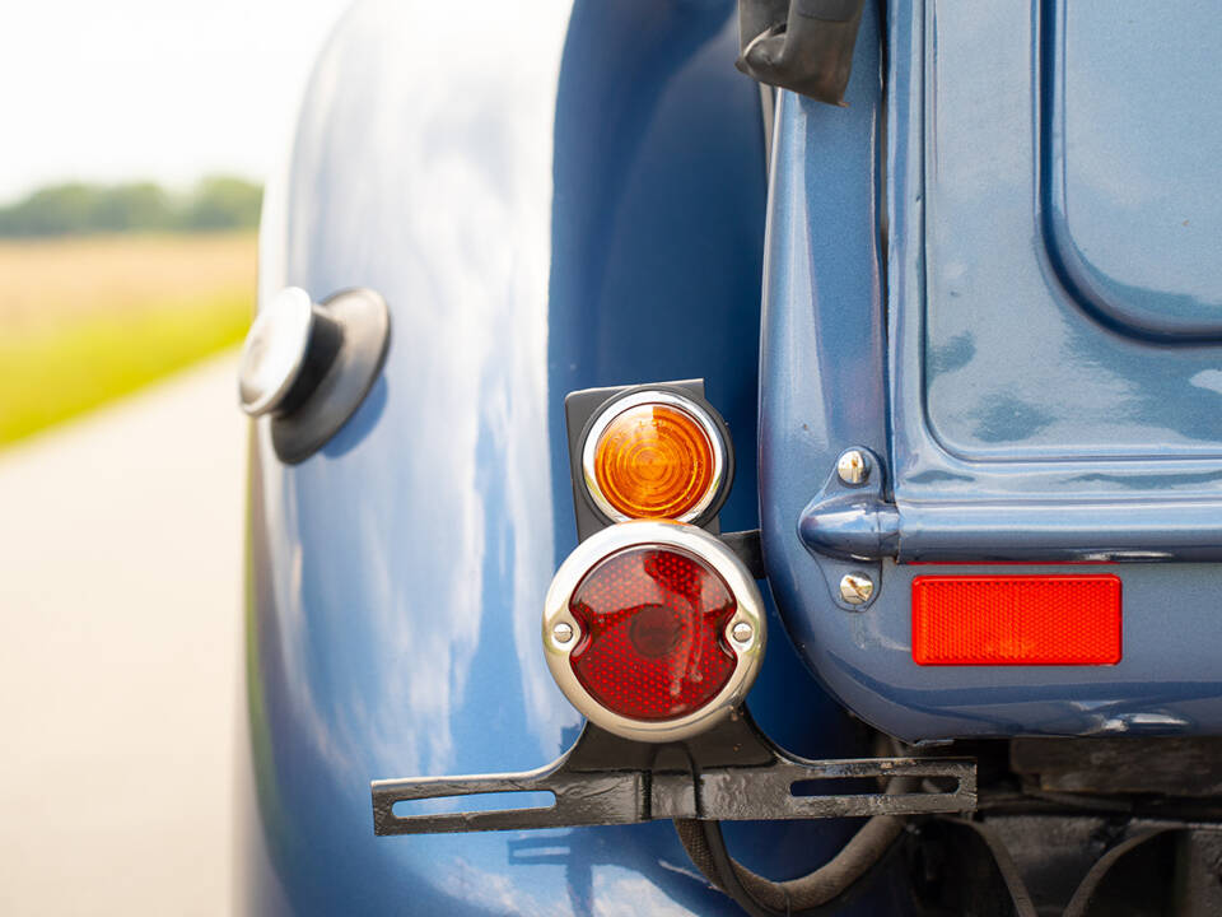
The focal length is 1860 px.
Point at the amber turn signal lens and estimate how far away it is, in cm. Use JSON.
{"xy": [656, 462], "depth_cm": 86.5}
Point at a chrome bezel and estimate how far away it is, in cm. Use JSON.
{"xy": [660, 540], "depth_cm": 83.2}
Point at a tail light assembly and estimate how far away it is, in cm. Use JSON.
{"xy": [661, 651], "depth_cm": 84.2}
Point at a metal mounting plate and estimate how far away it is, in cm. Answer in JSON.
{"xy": [676, 786], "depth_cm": 86.4}
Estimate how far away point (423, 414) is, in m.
1.01
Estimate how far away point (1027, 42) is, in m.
0.85
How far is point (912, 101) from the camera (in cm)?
85.5
